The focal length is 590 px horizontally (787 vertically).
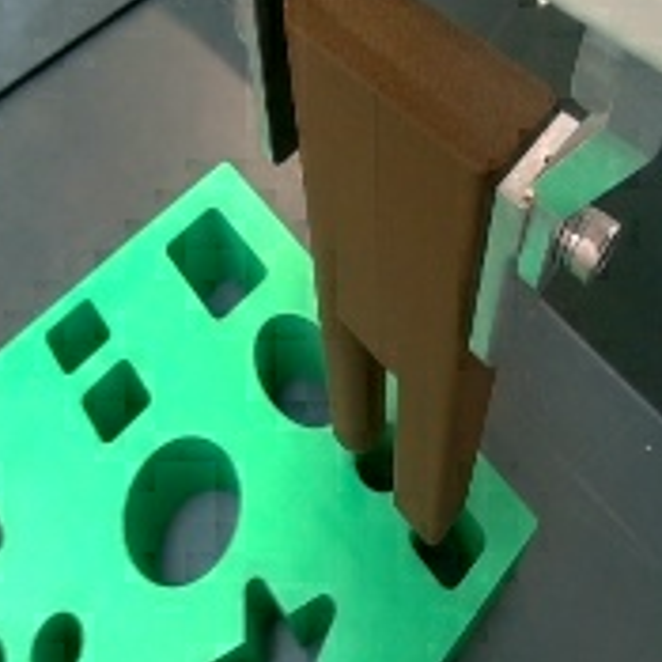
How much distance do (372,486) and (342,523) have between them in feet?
0.164

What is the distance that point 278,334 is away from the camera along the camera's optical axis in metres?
0.313

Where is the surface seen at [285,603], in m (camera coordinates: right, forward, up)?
(-0.019, 0.243, -0.084)

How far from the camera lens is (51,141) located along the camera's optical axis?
44.4 cm

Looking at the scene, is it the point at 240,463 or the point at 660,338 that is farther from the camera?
the point at 660,338

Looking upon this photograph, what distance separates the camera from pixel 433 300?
13.9 centimetres

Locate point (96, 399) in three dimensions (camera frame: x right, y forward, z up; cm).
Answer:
(-11.7, 30.0, -2.6)

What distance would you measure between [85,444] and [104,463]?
1.3 centimetres

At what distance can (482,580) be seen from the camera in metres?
0.241

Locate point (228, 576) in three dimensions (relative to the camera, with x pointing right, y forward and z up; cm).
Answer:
(-4.3, 25.0, -7.8)

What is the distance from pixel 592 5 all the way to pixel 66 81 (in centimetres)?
48.1

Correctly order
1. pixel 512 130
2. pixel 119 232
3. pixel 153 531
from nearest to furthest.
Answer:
pixel 512 130 < pixel 153 531 < pixel 119 232

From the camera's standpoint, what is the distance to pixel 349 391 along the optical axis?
0.701 ft

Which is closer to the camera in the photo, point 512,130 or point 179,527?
point 512,130

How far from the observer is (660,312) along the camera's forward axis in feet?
0.967

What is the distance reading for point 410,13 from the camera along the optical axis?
4.97 inches

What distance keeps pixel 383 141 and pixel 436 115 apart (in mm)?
15

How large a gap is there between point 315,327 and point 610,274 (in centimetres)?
15.9

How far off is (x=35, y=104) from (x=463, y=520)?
15.76 inches

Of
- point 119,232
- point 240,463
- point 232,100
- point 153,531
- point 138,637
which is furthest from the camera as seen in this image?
point 232,100

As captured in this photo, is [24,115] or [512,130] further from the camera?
[24,115]

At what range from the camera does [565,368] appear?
1.097 ft

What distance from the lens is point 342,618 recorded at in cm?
23.9
